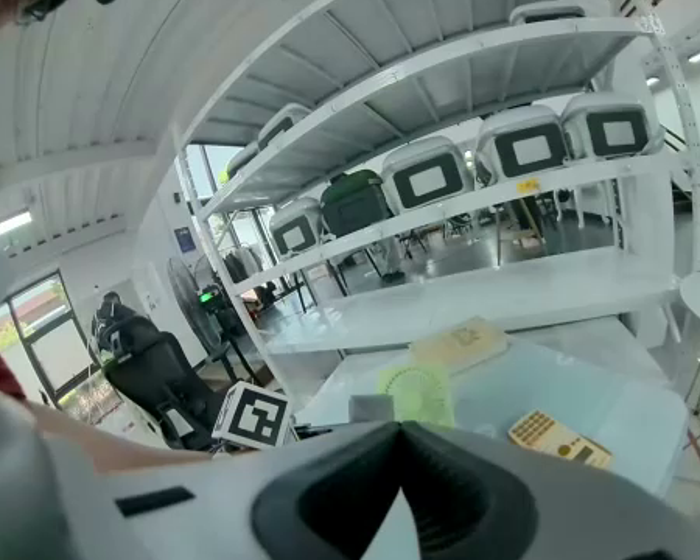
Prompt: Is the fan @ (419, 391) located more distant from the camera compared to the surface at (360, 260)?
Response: no

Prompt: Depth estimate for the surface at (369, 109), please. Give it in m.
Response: 0.778

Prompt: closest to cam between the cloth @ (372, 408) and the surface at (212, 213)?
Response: cloth @ (372, 408)

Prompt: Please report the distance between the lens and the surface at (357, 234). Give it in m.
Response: 0.811

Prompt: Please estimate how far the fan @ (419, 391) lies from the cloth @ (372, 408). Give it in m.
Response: 0.094

